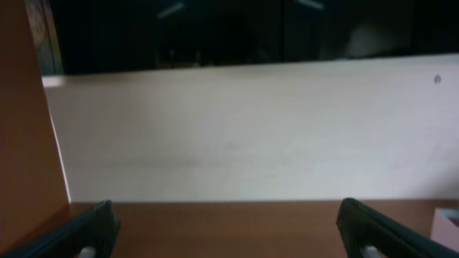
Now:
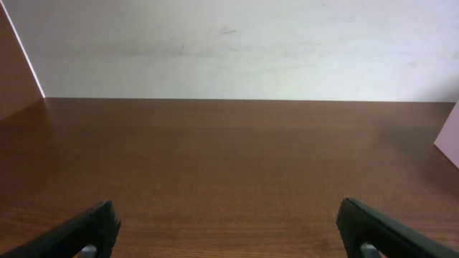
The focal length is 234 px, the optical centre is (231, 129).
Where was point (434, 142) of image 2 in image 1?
hidden
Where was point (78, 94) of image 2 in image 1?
[100, 199]
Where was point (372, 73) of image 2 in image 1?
[361, 175]
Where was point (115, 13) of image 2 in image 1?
[141, 134]
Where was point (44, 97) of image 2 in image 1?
[70, 202]
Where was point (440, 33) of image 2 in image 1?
[410, 142]
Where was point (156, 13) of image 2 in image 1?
[174, 134]
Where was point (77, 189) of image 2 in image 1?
out of view
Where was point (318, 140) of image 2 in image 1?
[319, 247]
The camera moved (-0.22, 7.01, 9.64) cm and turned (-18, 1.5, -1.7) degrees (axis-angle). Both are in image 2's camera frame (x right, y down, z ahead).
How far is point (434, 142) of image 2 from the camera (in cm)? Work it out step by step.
Same point in image 1: hidden, so can't triangulate
Depth by eye ≈ 43.5 cm
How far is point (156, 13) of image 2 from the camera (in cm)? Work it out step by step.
Same point in image 1: (174, 134)
Lens distortion: small
Corrected for the turn = (174, 134) rotated by (18, -1.5, 1.7) degrees = (166, 56)
Shift in y = 56 - 13 = 43 px
Pixels from centre = 56 - 129 = -73 px
Depth = (focal length · move down - pixels from centre · move ahead) / shift = (234 · 7.01 - (-73) · 9.64) / 43 = (1640.34 - (-703.72)) / 43 = 2344.06 / 43 = 54.5 cm
